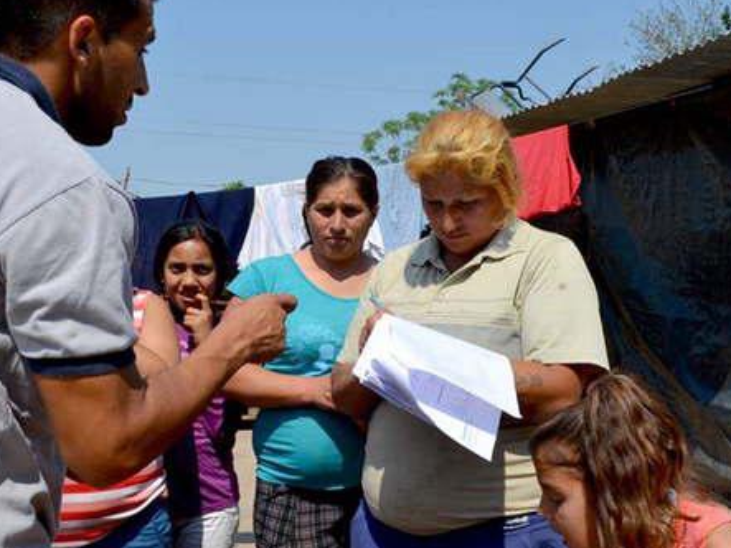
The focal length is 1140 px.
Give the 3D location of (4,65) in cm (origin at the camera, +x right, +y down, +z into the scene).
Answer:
(-50, -29, 156)

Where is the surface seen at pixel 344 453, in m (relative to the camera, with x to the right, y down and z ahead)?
(-0.06, 0.50, 3.17)

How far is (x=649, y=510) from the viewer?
226 centimetres

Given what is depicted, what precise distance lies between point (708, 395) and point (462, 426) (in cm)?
468

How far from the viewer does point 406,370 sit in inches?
96.0

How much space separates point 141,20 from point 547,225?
22.5ft

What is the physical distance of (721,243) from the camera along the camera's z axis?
258 inches

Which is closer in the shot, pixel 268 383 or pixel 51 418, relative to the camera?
pixel 51 418

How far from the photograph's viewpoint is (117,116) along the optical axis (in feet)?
5.67

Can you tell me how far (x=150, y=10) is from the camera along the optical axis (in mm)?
1745

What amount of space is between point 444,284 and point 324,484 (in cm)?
76

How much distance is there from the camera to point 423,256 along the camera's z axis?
2.87 metres

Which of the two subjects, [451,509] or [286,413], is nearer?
[451,509]

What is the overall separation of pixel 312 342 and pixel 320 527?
516 millimetres

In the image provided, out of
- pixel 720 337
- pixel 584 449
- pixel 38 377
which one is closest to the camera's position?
pixel 38 377

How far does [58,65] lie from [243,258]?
8.94 meters

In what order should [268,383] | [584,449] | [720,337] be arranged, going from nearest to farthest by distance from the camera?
[584,449], [268,383], [720,337]

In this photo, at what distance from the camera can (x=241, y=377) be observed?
3.22 metres

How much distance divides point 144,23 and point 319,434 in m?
1.68

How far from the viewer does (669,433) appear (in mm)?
2331

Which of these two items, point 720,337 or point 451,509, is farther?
point 720,337

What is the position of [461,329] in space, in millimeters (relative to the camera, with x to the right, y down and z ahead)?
(222, 129, 2666)

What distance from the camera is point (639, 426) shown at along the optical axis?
2.31 metres
